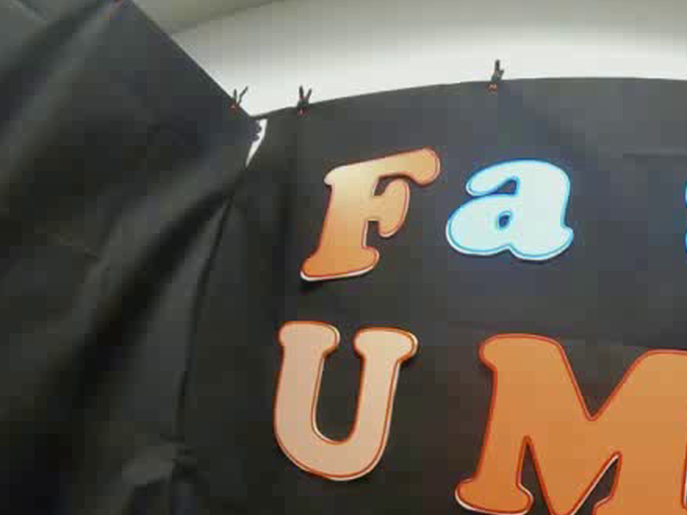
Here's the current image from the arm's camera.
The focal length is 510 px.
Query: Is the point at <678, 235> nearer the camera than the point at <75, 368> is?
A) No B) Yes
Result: B) Yes
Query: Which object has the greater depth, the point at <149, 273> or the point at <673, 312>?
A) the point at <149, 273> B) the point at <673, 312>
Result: A) the point at <149, 273>
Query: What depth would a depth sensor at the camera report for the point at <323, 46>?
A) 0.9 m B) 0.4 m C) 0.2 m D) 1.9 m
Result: D) 1.9 m
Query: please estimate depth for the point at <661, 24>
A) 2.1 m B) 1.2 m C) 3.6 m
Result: B) 1.2 m
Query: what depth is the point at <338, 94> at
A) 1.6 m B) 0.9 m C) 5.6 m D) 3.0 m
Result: A) 1.6 m
